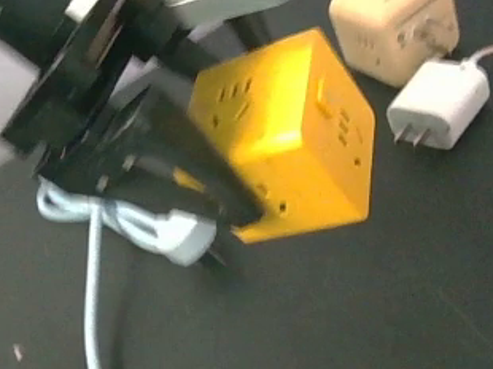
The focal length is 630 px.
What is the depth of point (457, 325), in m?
0.290
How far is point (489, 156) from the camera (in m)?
0.346
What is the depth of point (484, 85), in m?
0.358
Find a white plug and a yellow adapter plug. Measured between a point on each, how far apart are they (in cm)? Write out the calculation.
White plug: at (446, 94), depth ≈ 35.3 cm
Yellow adapter plug: at (283, 108), depth ≈ 23.4 cm
Difference in the image plane ≈ 11.4 cm
Depth difference = 35.3 - 23.4 = 11.9 cm
Straight-line distance = √(difference in the image plane² + depth difference²) = √(11.4² + 11.9²) = 16.5 cm
